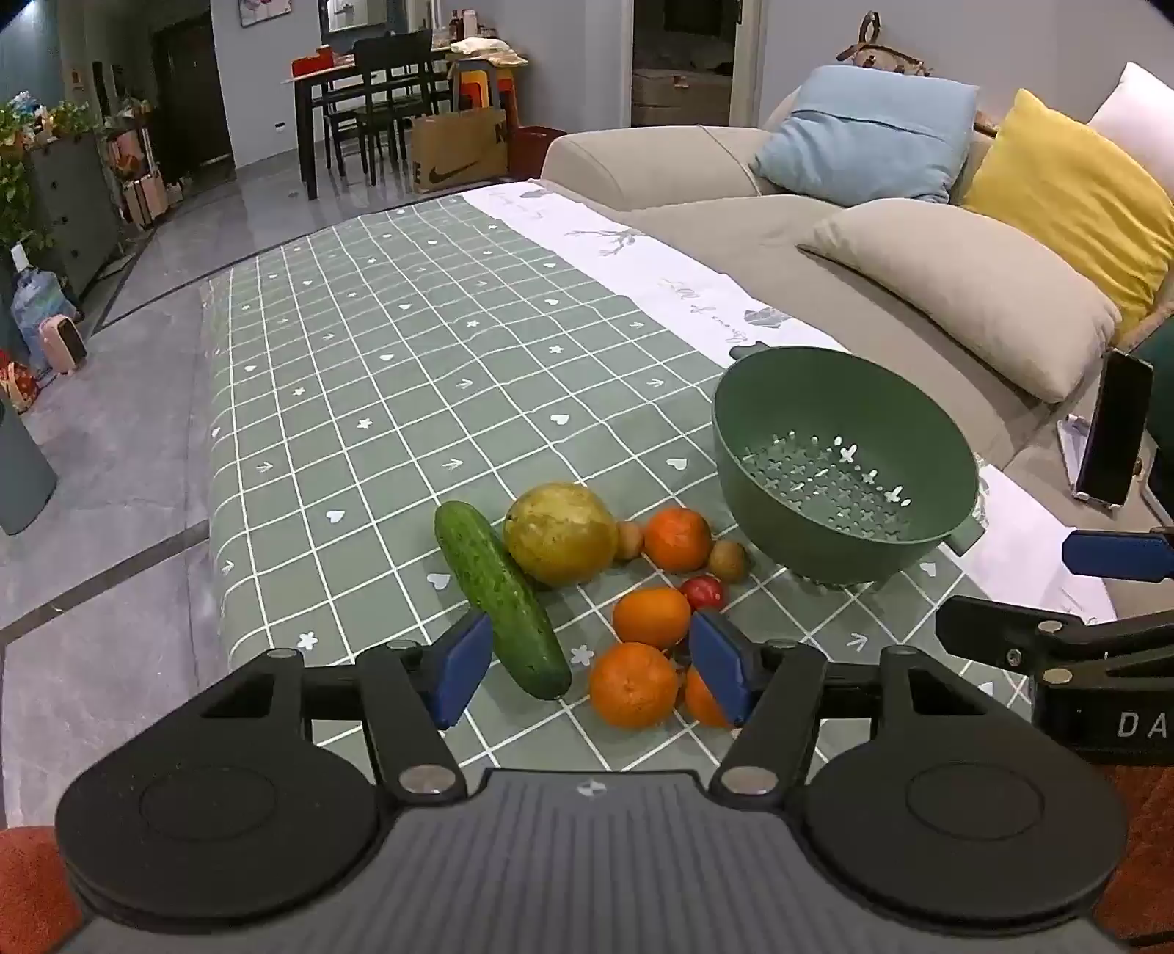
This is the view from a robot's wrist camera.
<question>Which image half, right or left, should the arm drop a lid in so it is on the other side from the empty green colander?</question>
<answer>left</answer>
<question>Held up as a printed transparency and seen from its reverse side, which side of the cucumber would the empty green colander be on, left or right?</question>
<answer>left</answer>
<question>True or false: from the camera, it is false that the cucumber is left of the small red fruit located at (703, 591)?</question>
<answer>false</answer>
